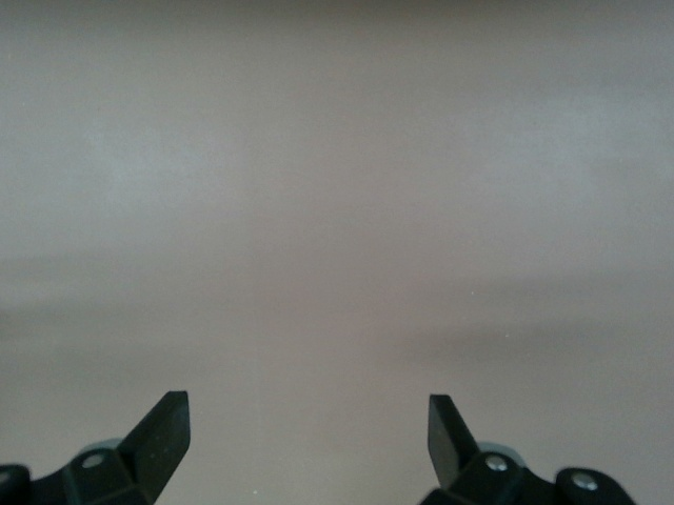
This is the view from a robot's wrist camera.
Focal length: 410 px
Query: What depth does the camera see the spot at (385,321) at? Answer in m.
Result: 0.562 meters
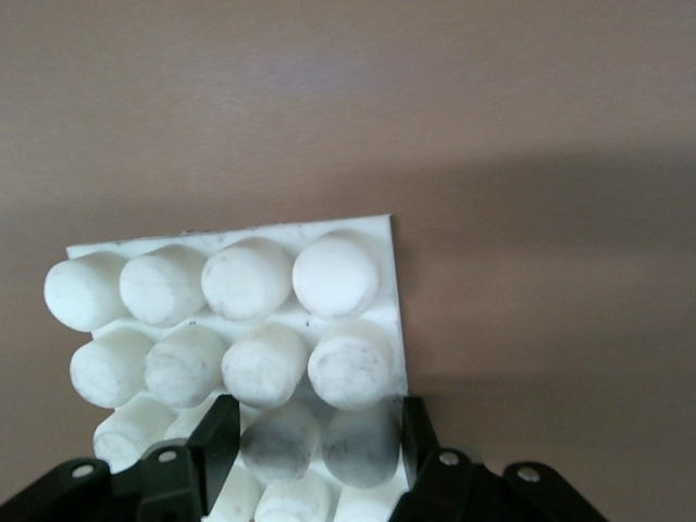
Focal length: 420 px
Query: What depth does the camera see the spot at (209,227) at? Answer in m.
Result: 0.154 meters
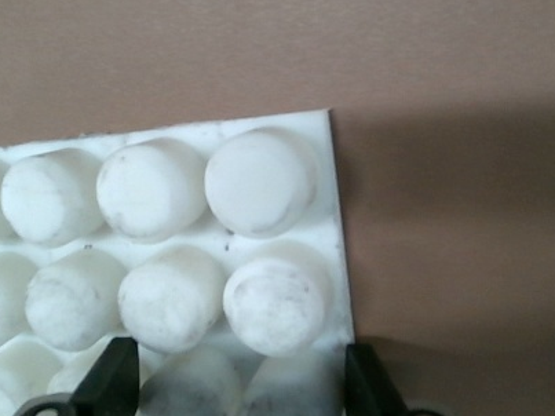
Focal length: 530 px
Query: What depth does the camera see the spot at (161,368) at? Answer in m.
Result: 0.152 meters
